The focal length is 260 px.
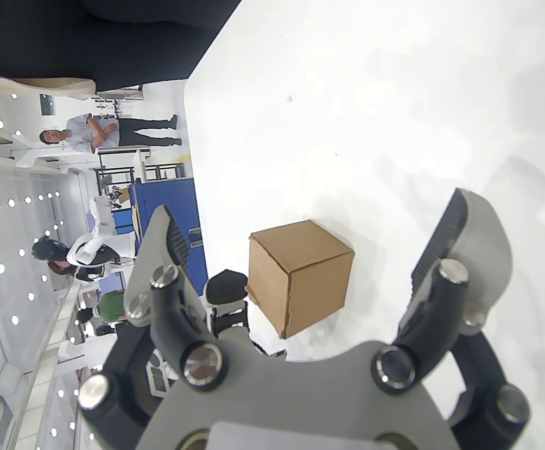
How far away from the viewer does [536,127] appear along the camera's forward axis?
0.12 meters

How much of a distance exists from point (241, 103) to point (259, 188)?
0.462 ft

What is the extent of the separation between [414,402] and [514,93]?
171 millimetres

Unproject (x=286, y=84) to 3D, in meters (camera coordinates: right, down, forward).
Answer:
(0.021, -0.171, 0.296)

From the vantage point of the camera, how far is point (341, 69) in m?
0.22

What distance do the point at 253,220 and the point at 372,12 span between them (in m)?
0.33

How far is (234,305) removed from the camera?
0.34 metres

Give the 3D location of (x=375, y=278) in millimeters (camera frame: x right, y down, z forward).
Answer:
(101, 50, 247)

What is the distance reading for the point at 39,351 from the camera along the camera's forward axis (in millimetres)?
5091

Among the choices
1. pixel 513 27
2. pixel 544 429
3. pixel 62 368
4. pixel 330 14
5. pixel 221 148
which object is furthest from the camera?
pixel 62 368

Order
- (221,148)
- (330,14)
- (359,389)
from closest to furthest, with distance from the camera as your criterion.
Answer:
(359,389)
(330,14)
(221,148)

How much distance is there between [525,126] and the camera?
4.88 inches

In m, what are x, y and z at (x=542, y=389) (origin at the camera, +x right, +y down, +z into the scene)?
(0.168, 0.105, 0.149)

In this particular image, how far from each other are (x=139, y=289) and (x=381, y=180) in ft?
0.65

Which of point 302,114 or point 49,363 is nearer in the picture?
point 302,114

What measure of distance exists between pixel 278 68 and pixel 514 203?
0.926ft

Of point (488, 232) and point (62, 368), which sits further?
point (62, 368)

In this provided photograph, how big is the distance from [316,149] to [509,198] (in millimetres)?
179

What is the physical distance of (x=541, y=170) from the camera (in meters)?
0.12

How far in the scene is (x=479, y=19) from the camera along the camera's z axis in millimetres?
126

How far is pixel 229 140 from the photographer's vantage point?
470mm

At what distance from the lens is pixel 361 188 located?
23.6 centimetres

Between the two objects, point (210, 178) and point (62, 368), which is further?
point (62, 368)
